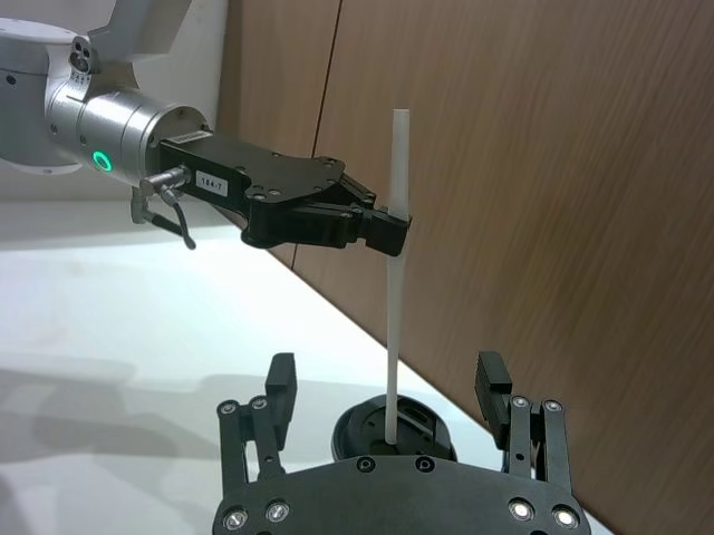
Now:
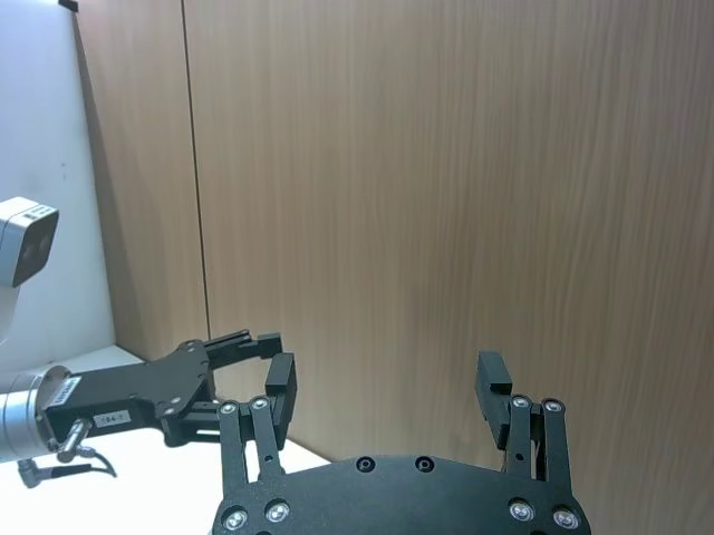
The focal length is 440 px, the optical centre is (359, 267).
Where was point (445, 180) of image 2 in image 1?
[631, 78]
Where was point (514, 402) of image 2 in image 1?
on the gripper
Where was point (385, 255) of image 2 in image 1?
[525, 155]
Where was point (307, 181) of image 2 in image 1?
[459, 59]
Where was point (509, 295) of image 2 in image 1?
[662, 224]
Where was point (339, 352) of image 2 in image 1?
[437, 250]
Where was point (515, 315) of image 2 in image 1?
[662, 247]
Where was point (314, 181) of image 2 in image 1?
[467, 60]
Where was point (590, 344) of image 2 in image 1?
out of view
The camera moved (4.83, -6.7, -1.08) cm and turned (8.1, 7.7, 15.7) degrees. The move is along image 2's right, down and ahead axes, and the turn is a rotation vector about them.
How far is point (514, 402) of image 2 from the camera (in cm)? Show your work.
In image 1: it moves with the camera, so can't triangulate
Depth: about 14.4 cm
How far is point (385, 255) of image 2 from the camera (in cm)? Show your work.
In image 1: (525, 155)
Lens distortion: small
Without the rotation = (525, 155) rotated by (-8.1, -7.7, -15.7) degrees = (432, 191)
Parallax in y = 191 - 255 = -64 px
Pixels from centre = 191 - 267 = -76 px
Depth = (focal length * move down - pixels from centre * move ahead) / parallax = (440 * (-6.7) - (-76) * (-1.08)) / (-64) = (-2948 - 82.08) / (-64) = -3030.08 / (-64) = 47.3 cm
